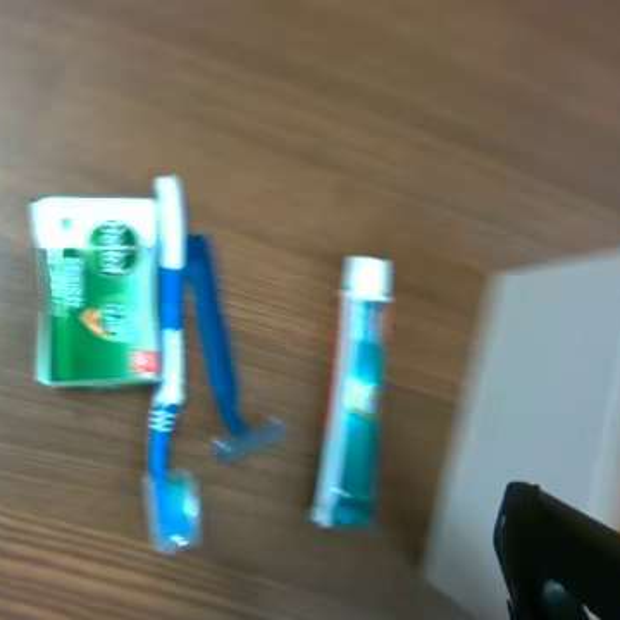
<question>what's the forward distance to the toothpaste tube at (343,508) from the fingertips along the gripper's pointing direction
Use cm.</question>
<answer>14.8</answer>
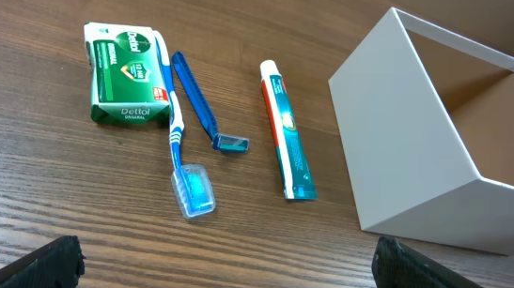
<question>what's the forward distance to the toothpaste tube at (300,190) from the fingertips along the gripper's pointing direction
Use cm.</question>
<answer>13.5</answer>
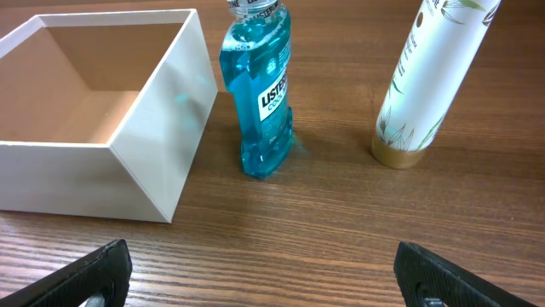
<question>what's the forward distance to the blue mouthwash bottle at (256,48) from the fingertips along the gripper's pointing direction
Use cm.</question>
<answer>11.3</answer>
